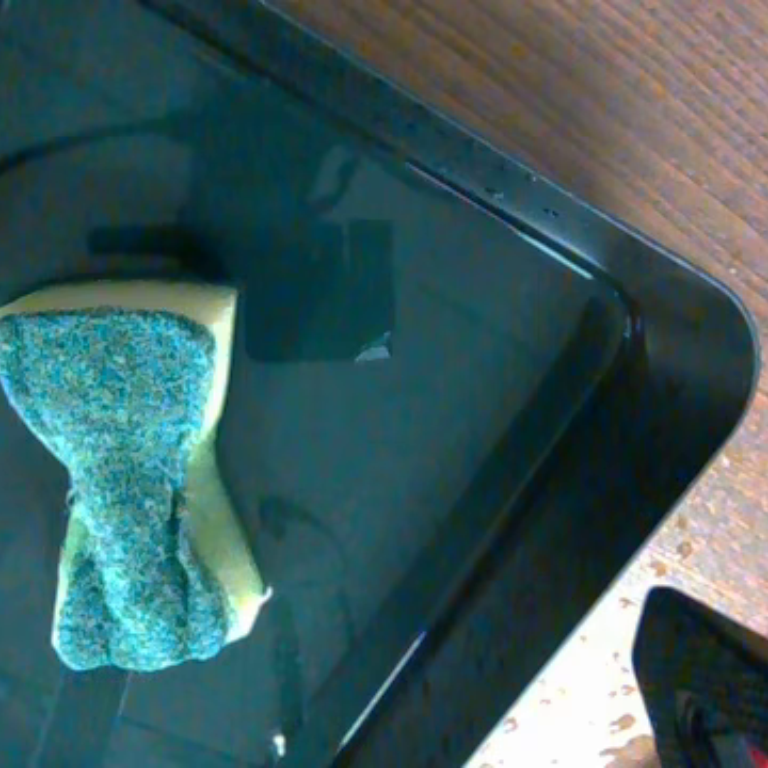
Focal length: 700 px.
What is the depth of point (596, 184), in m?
0.17
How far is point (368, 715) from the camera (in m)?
0.22
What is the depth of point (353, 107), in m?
0.15
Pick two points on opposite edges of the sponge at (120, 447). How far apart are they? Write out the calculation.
Physical span ≈ 9.6 cm
Edge pixels: (104, 283), (143, 671)
Apparent span = √((143 - 104)² + (671 - 283)²) = 390 px
